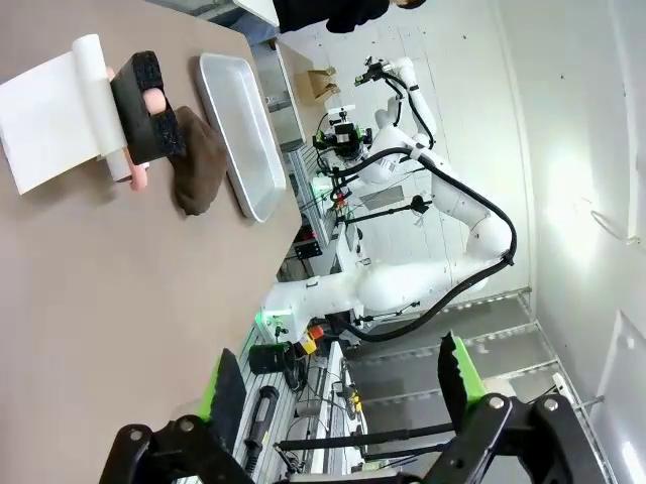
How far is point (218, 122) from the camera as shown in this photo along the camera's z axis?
0.624 metres

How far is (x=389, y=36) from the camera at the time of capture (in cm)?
326.6

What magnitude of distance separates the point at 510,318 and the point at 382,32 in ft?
11.732

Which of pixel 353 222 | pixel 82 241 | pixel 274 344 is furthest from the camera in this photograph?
pixel 353 222

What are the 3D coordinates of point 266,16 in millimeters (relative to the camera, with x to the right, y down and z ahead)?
(-262, -1019, 1272)

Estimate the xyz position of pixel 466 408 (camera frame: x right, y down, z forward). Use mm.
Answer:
(41, 45, 98)

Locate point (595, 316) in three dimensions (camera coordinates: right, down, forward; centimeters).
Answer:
(219.9, 46.0, 244.9)

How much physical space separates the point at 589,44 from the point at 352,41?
8.133ft

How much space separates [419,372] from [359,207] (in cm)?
196.6

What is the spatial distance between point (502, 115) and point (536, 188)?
0.835 meters

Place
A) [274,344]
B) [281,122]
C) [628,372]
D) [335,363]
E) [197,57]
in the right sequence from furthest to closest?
[281,122], [628,372], [335,363], [274,344], [197,57]

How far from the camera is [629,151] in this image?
1.560 meters

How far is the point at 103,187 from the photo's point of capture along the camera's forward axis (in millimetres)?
345

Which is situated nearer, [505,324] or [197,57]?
[197,57]

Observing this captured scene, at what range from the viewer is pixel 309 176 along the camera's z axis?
2099 millimetres

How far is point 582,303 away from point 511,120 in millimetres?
1976

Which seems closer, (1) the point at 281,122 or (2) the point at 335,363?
(2) the point at 335,363

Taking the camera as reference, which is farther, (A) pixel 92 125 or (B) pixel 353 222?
(B) pixel 353 222

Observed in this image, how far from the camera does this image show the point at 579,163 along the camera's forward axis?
2.262m

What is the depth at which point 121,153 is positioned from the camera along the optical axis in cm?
27.4

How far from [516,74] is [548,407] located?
3799 millimetres

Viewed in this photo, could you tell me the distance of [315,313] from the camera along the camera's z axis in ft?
3.455

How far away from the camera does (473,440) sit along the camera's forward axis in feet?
0.271
